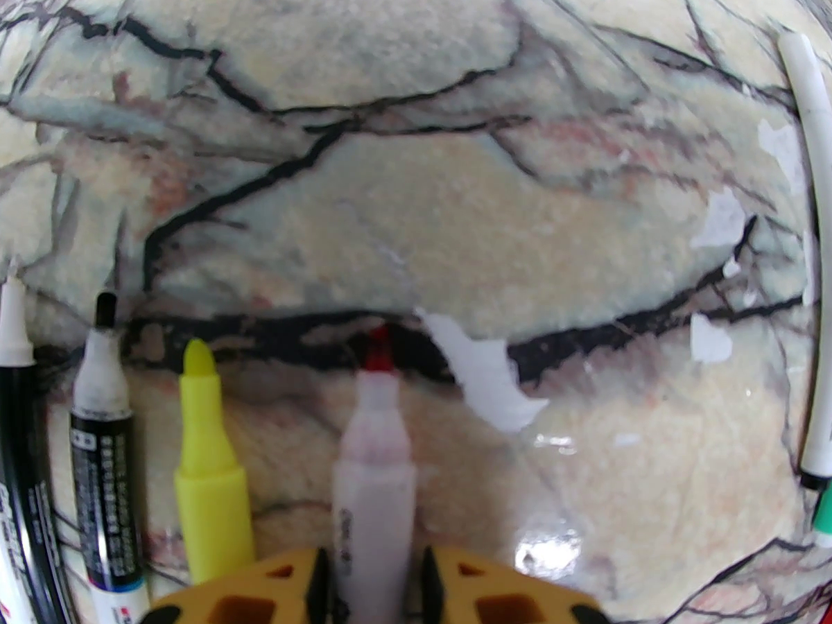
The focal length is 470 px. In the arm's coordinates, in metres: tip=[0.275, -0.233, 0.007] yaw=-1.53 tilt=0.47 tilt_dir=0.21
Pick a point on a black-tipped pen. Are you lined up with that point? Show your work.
Black-tipped pen: pixel (100, 383)
Where the gripper would land: (352, 548)
Error right in the picture ≈ -0.052 m
Error up in the picture ≈ 0.036 m
Picture right, in the arm's axes = (cos(yaw), sin(yaw)) = (cos(-1.53), sin(-1.53)) = (0.041, -0.999)
Picture up, in the arm's axes = (-sin(yaw), cos(yaw)) = (0.999, 0.041)
Move = error right × picture right + error up × picture up = -0.052 × (0.041, -0.999) + 0.036 × (0.999, 0.041) = (0.034, 0.053) m
Target = tip + move = (0.275, -0.233) + (0.034, 0.053) = (0.309, -0.180) m
Distance to move = √(0.034² + 0.053²) = 0.063 m
Lined up (within 0.02 m)? 0.063 ≥ 0.02, so no
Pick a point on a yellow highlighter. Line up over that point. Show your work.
Yellow highlighter: pixel (208, 452)
Where the gripper would land: (352, 548)
Error right in the picture ≈ -0.026 m
Error up in the picture ≈ 0.024 m
Picture right, in the arm's axes = (cos(yaw), sin(yaw)) = (cos(-1.53), sin(-1.53)) = (0.041, -0.999)
Picture up, in the arm's axes = (-sin(yaw), cos(yaw)) = (0.999, 0.041)
Move = error right × picture right + error up × picture up = -0.026 × (0.041, -0.999) + 0.024 × (0.999, 0.041) = (0.023, 0.027) m
Target = tip + move = (0.275, -0.233) + (0.023, 0.027) = (0.298, -0.206) m
Distance to move = √(0.023² + 0.027²) = 0.035 m
Lined up already (within 0.02 m)? 0.035 ≥ 0.02, so no
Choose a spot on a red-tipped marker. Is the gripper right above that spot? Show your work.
Red-tipped marker: pixel (374, 466)
Where the gripper would land: (352, 548)
Error right in the picture ≈ 0.005 m
Error up in the picture ≈ 0.024 m
Picture right, in the arm's axes = (cos(yaw), sin(yaw)) = (cos(-1.53), sin(-1.53)) = (0.041, -0.999)
Picture up, in the arm's axes = (-sin(yaw), cos(yaw)) = (0.999, 0.041)
Move = error right × picture right + error up × picture up = 0.005 × (0.041, -0.999) + 0.024 × (0.999, 0.041) = (0.024, -0.004) m
Target = tip + move = (0.275, -0.233) + (0.024, -0.004) = (0.299, -0.237) m
Distance to move = √(0.024² + (-0.004)²) = 0.024 m
Lined up (within 0.02 m)? 0.024 ≥ 0.02, so no
